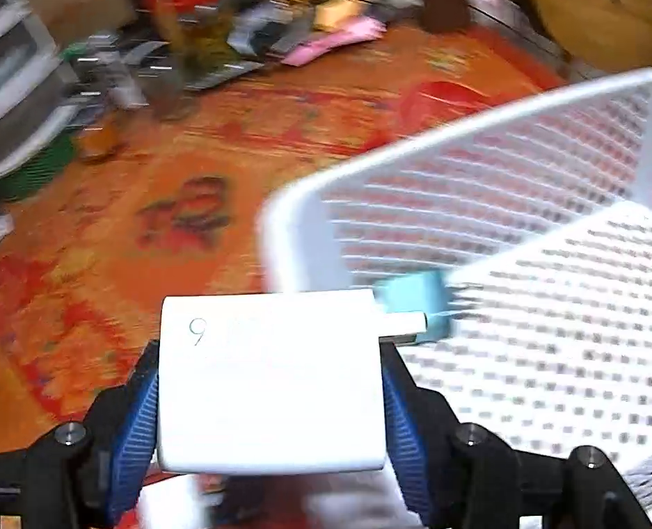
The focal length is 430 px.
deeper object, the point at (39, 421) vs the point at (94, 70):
The point at (94, 70)
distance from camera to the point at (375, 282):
0.291 m
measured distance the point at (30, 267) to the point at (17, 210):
0.185 m
